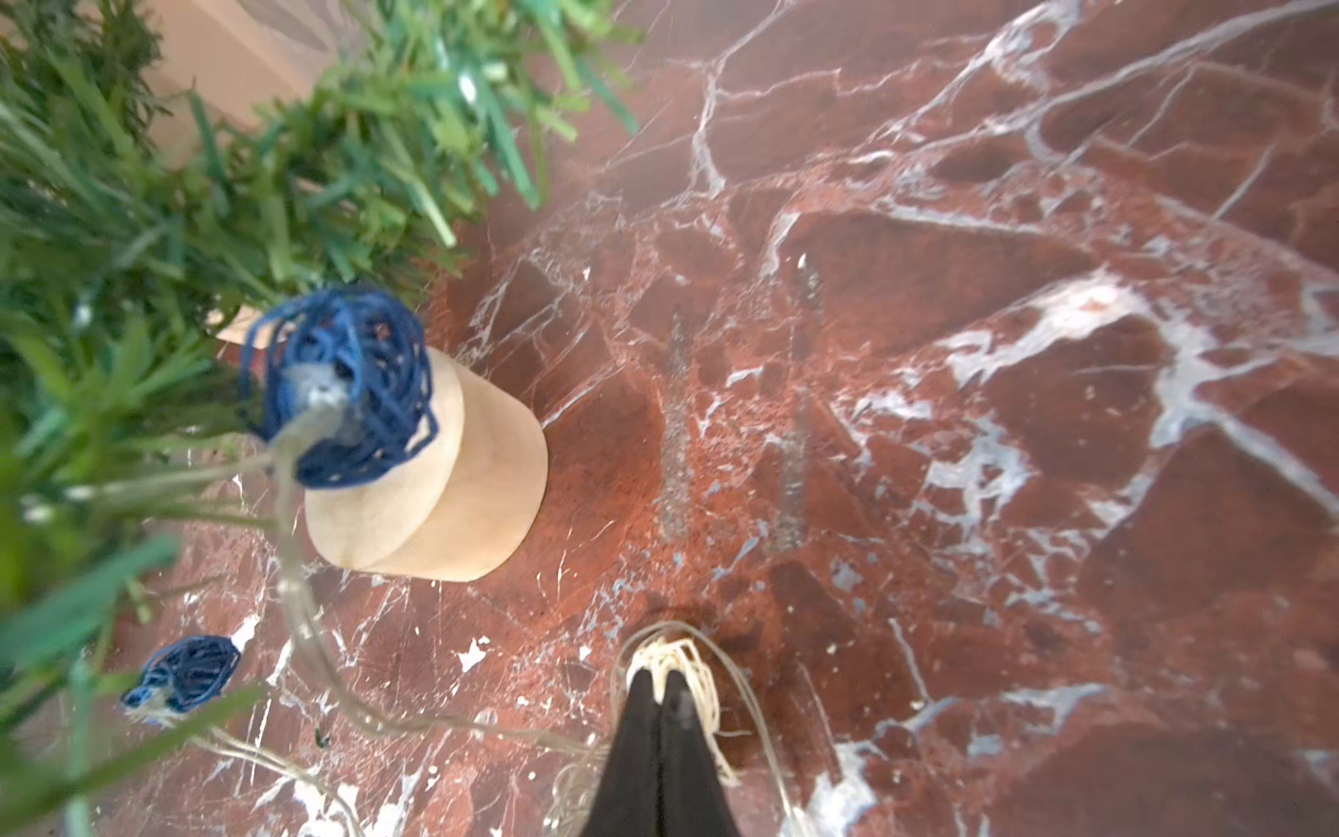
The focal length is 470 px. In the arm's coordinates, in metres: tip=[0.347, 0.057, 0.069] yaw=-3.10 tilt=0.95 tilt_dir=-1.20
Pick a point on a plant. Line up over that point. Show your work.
Plant: at (141, 245)
Spot straight below the gripper: (738, 673)
Gap right in the picture ≈ -0.056 m
Gap up in the picture ≈ 0.062 m
Picture right, in the arm's axes = (cos(yaw), sin(yaw)) = (cos(-3.10), sin(-3.10)) = (-0.999, -0.042)
Picture up, in the arm's axes = (-sin(yaw), cos(yaw)) = (0.042, -0.999)
Move = gap right × picture right + gap up × picture up = -0.056 × (-0.999, -0.042) + 0.062 × (0.042, -0.999) = (0.059, -0.060) m
Goal = tip + move = (0.347, 0.057) + (0.059, -0.060) = (0.406, -0.003) m
Length of the move = √(0.059² + (-0.060)²) = 0.084 m
Lined up already (within 0.02 m)? 0.084 ≥ 0.02, so no
